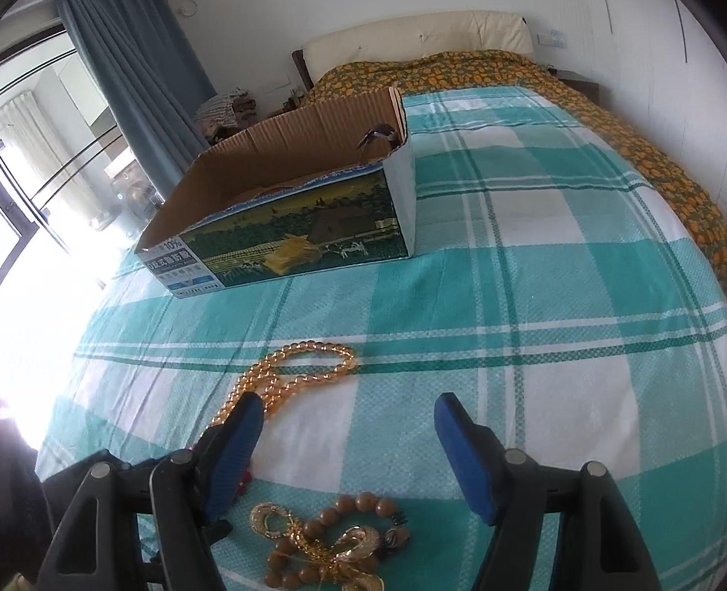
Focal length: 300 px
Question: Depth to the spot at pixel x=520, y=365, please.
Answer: 6.2 inches

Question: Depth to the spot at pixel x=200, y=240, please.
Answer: 9.1 inches

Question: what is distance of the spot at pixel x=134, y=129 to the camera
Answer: 45.5 inches

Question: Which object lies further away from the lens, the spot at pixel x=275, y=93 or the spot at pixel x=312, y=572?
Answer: the spot at pixel x=275, y=93

